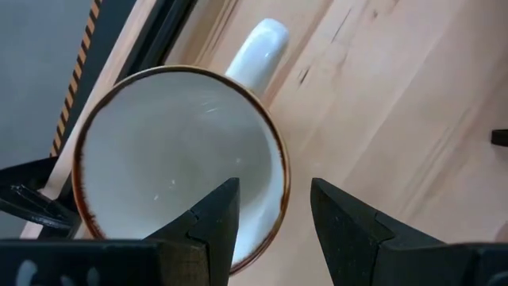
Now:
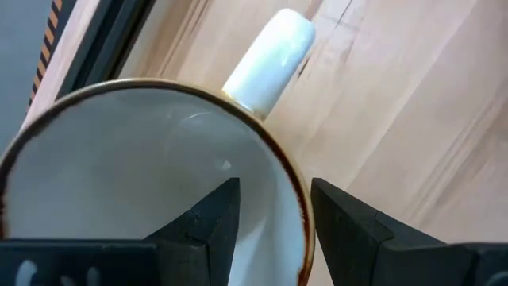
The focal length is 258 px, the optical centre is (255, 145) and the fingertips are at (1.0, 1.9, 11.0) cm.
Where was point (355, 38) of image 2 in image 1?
[347, 52]
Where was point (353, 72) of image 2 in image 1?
[347, 80]
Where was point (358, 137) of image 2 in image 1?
[353, 135]
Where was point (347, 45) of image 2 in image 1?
[341, 58]
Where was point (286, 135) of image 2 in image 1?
[290, 134]
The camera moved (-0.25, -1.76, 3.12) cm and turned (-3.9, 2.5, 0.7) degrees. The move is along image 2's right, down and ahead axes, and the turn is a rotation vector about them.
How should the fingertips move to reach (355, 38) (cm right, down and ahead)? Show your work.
In image 1: (347, 52)
Lens distortion: small
With the camera's turn undone = (347, 52) rotated by (3.9, -2.5, -0.7) degrees = (336, 32)
Shift in x = 336 − 355 = -19 px
Pixels from centre = 336 − 255 = 81 px
Depth = (focal length × move right − pixels from centre × move ahead) / shift = (258 × (-0.25) − 81 × 3.12) / (-19) = (-64.5 − 252.72) / (-19) = -317.22 / (-19) = 16.7 cm
Right of the camera = (x − centre x) × depth / focal length = (355 − 255) × 16.7 / 258 = 6.5 cm
Down from the camera = (y − centre y) × depth / focal length = (38 − 145) × 16.7 / 258 = -6.9 cm
Offset = (right, down, depth) − fingertips = (6.5, -6.9, 16.7) − (1.0, 1.9, 11.0) = (5.5, -8.8, 5.7) cm
Between the fingers? no
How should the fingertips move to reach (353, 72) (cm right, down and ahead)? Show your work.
In image 1: (347, 80)
Lens distortion: small
With the camera's turn undone = (347, 80) rotated by (3.9, -2.5, -0.7) degrees = (335, 61)
Shift in x = 335 − 353 = -18 px
Pixels from centre = 335 − 255 = 80 px
Depth = (focal length × move right − pixels from centre × move ahead) / shift = (258 × (-0.25) − 80 × 3.12) / (-18) = (-64.5 − 249.6) / (-18) = -314.1 / (-18) = 17.5 cm
Right of the camera = (x − centre x) × depth / focal length = (353 − 255) × 17.5 / 258 = 6.6 cm
Down from the camera = (y − centre y) × depth / focal length = (72 − 145) × 17.5 / 258 = -5.0 cm
Offset = (right, down, depth) − fingertips = (6.6, -5.0, 17.5) − (1.0, 1.9, 11.0) = (5.6, -6.9, 6.5) cm
Between the fingers? no
